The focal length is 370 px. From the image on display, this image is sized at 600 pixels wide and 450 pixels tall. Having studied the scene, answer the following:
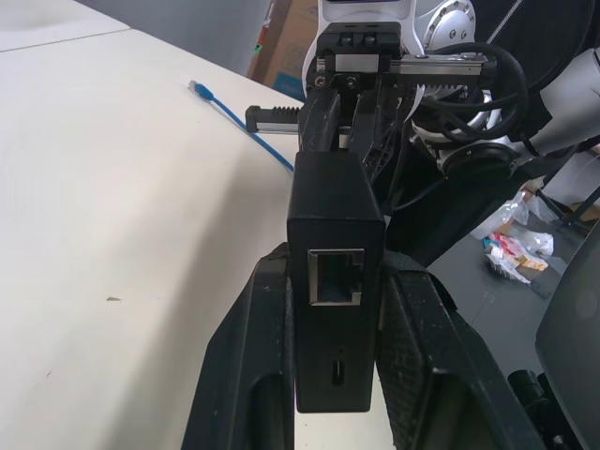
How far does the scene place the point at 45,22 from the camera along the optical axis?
0.442 m

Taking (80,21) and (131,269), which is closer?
(131,269)

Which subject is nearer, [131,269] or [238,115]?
[131,269]

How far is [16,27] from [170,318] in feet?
1.334

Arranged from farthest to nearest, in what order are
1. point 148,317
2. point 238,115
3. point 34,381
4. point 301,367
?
1. point 238,115
2. point 148,317
3. point 34,381
4. point 301,367

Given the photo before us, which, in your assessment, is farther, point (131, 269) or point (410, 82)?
point (131, 269)

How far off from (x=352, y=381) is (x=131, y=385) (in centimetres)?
12.4

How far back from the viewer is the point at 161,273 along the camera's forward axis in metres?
0.222

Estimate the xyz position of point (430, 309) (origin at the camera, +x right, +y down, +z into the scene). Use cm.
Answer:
(2.3, 1.5, 6.6)

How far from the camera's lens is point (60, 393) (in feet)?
0.499

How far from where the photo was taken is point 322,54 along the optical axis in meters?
0.164

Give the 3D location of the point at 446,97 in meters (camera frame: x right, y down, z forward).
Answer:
(0.111, -0.098, 0.279)

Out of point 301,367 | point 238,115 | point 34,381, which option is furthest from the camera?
point 238,115

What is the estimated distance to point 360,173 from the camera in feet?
0.315

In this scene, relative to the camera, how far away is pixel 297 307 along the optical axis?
0.080 metres

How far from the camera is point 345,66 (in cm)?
16.4

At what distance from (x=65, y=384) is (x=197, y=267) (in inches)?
3.89

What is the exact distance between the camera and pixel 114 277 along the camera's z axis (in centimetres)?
20.6

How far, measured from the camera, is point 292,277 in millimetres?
77

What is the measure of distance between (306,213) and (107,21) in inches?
24.45

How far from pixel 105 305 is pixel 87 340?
2.2 centimetres

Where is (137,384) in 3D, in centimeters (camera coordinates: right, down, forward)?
(-7.5, 7.3, 16.8)
